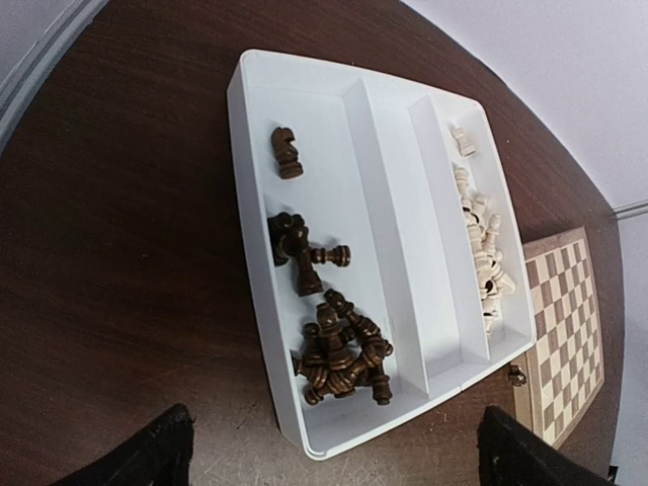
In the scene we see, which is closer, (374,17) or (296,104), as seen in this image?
(296,104)

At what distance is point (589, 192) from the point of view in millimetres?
609

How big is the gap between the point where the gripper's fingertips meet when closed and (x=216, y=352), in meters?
0.130

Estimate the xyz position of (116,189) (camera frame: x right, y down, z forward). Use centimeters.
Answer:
(-13.7, -4.0, 18.4)

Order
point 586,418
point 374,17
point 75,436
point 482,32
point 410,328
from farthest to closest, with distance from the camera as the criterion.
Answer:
1. point 586,418
2. point 482,32
3. point 374,17
4. point 410,328
5. point 75,436

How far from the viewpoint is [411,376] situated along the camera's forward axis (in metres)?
0.244

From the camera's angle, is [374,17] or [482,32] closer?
[374,17]

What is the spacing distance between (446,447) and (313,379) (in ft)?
0.561

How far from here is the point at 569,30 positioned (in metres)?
0.362

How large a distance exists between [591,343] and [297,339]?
0.500m

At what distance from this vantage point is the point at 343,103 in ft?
0.911

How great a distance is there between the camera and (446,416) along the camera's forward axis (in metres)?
0.282

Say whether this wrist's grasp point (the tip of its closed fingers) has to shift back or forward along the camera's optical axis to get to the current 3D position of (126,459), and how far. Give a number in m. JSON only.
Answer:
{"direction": "back", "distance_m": 0.034}

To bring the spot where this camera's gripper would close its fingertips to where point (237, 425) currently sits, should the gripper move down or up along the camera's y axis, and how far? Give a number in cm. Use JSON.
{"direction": "down", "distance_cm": 5.8}

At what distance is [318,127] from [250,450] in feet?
0.800

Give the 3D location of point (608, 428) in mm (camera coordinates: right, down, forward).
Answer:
(613, 391, 521)

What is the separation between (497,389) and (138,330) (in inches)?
13.65

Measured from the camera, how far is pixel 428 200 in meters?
0.310

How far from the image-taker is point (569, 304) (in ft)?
1.299

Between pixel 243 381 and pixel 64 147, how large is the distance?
19.5 centimetres

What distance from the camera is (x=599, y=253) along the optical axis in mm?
576

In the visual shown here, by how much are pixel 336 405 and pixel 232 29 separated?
316 millimetres

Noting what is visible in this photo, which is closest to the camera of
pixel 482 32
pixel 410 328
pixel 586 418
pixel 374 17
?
pixel 410 328

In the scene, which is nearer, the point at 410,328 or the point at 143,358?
the point at 143,358

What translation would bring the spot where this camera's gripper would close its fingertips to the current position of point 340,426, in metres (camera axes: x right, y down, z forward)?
(0.004, 0.063, 0.115)

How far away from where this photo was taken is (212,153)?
22.0cm

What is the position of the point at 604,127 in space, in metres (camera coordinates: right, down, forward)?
(0.551, -0.256, 0.509)
